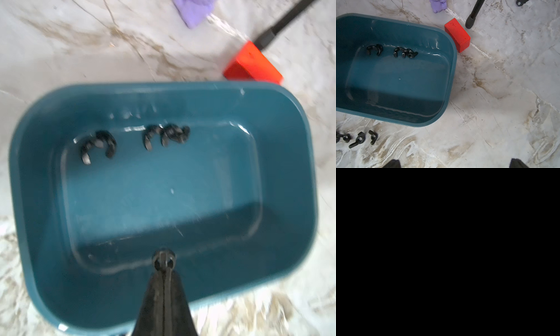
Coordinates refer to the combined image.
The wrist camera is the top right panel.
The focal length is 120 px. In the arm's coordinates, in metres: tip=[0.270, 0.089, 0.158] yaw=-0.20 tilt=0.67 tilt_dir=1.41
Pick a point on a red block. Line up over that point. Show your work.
Red block: pixel (457, 34)
Spot straight below the gripper: (458, 141)
Offset right in the picture ≈ -0.003 m
Offset up in the picture ≈ 0.205 m
Picture right, in the arm's axes = (cos(yaw), sin(yaw)) = (cos(-0.20), sin(-0.20)) = (0.980, -0.199)
Picture up, in the arm's axes = (-sin(yaw), cos(yaw)) = (0.199, 0.980)
Move = offset right · picture right + offset up · picture up = -0.003 · (0.980, -0.199) + 0.205 · (0.199, 0.980) = (0.038, 0.201) m
New position = tip + move = (0.270, 0.089) + (0.038, 0.201) = (0.308, 0.290) m
Distance to move = √(0.038² + 0.201²) = 0.205 m
Lined up already (within 0.02 m)? 0.205 ≥ 0.02, so no
